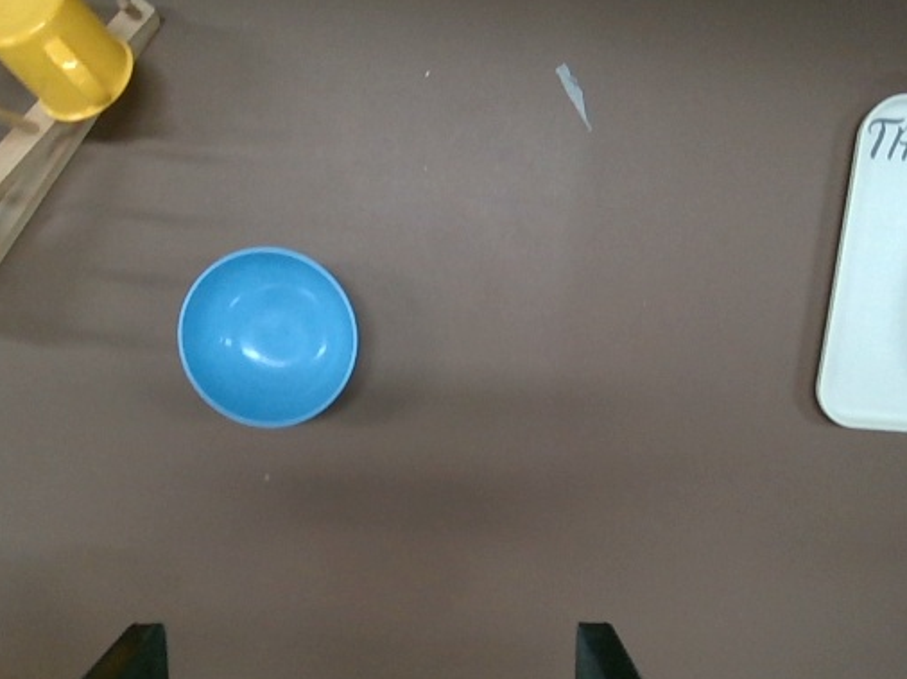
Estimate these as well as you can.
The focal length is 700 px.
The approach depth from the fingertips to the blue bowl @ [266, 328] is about 40 centimeters.
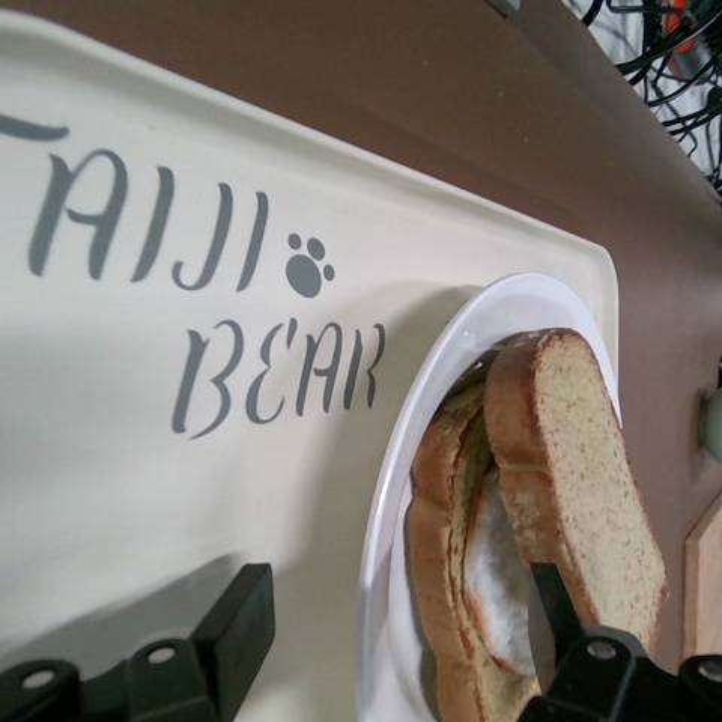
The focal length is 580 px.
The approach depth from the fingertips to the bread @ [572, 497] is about 4 centimeters.
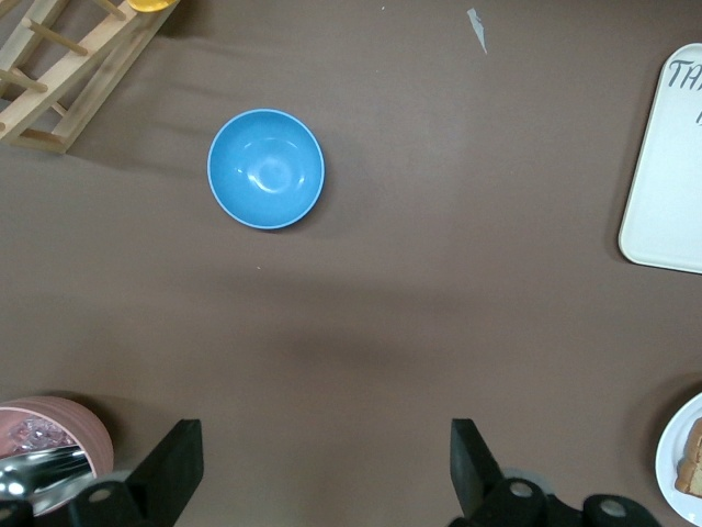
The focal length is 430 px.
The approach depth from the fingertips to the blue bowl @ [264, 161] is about 37 centimeters.
